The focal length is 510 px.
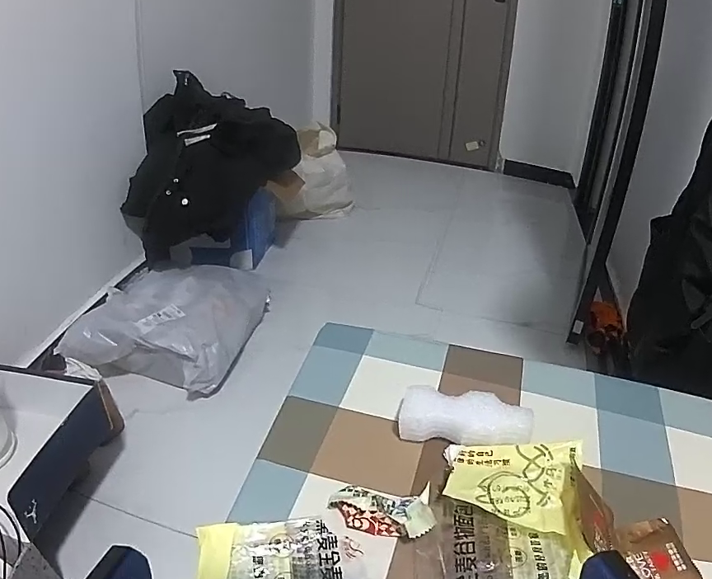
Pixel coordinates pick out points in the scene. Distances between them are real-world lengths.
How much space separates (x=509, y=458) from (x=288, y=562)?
5.73 inches

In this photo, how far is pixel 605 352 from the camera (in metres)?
1.091

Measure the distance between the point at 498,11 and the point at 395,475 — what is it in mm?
2386

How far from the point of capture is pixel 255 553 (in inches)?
9.63

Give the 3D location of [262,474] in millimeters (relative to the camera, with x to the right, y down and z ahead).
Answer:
(-58, 112, 294)

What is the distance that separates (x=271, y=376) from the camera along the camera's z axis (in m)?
1.024

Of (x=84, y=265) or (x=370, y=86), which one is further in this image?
(x=370, y=86)

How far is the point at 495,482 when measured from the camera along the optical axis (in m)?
0.270

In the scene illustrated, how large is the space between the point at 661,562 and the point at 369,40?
2.514m

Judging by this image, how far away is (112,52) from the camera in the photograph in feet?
3.387

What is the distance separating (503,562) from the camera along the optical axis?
0.701ft

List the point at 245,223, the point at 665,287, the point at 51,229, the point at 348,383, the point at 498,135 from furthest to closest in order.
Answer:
the point at 498,135, the point at 245,223, the point at 51,229, the point at 665,287, the point at 348,383

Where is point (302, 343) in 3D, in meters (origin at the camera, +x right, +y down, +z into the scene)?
(-0.118, 0.119, 1.126)

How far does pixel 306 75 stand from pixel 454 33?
727mm

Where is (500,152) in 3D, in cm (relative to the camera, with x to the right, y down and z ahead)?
(70.6, -71.4, 242.5)

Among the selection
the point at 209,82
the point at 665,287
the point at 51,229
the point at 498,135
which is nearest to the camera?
the point at 665,287

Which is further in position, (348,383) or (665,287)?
(665,287)

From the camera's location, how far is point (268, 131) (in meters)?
1.252

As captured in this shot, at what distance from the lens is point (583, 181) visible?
81.33 inches

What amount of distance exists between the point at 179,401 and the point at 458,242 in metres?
1.052

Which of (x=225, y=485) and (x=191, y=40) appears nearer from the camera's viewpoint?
(x=225, y=485)

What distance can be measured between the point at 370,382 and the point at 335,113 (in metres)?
2.390

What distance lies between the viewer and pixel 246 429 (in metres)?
0.890
